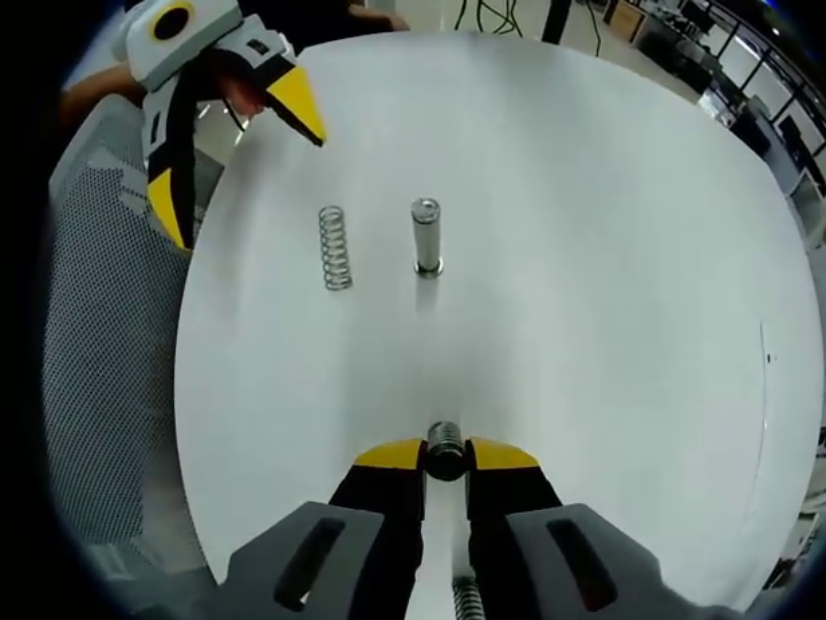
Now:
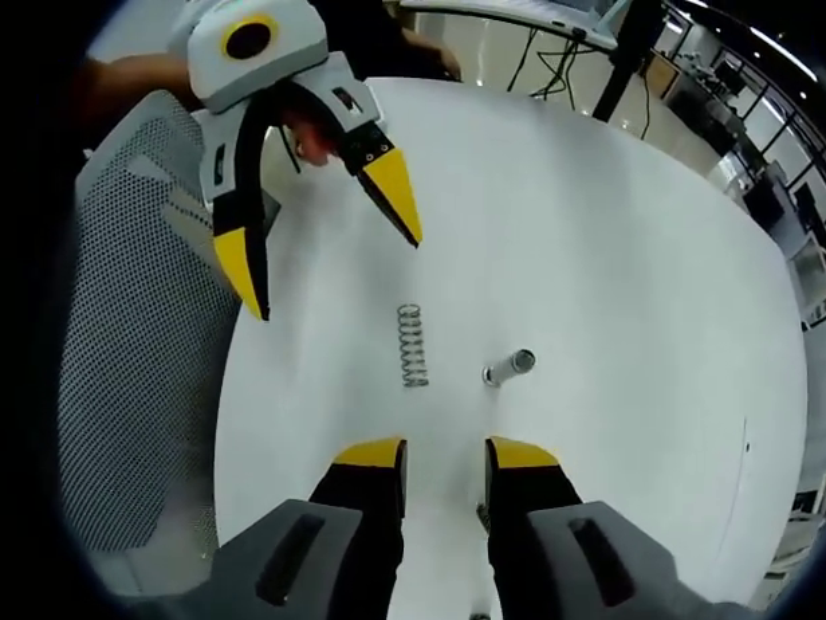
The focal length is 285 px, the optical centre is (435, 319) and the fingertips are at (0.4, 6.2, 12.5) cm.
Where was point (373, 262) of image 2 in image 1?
[305, 188]
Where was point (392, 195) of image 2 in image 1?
[293, 105]
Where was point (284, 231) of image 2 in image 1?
[232, 190]
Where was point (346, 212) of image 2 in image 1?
[286, 156]
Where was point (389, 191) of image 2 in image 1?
[290, 103]
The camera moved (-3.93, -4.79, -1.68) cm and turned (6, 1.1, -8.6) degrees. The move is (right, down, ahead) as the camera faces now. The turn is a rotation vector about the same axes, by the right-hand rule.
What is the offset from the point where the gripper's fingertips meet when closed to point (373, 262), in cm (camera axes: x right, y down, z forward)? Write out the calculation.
Same point in image 1: (305, 188)
Lens distortion: too large to triangulate
Estimated depth ~ 20.4 cm
Right of the camera ~ -4.6 cm
Down from the camera ~ -4.2 cm
From the fingertips = (right, down, depth) - fingertips = (-4.6, -4.2, 20.4) - (0.4, 6.2, 12.5) = (-5.0, -10.4, 7.9) cm
Between the fingers? no
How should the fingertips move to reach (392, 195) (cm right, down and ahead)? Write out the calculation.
Same point in image 1: (293, 105)
Lens distortion: too large to triangulate
Estimated depth ~ 13.4 cm
Right of the camera ~ -2.2 cm
Down from the camera ~ -6.3 cm
From the fingertips = (right, down, depth) - fingertips = (-2.2, -6.3, 13.4) - (0.4, 6.2, 12.5) = (-2.6, -12.5, 0.9) cm
Between the fingers? no
